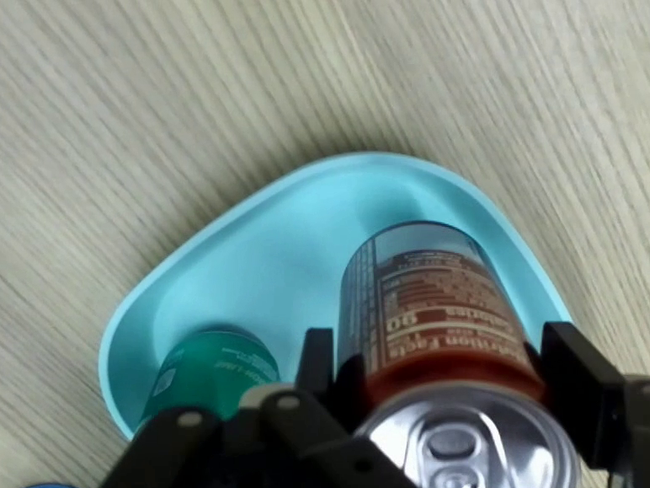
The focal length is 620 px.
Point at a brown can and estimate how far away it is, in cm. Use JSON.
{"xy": [430, 326], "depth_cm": 15.1}
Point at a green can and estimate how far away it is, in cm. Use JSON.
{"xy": [221, 361], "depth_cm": 25.7}
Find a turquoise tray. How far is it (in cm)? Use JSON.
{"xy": [250, 277], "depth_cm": 26.4}
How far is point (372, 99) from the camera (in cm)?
23.2
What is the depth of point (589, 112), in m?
0.237
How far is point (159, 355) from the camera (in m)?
0.280
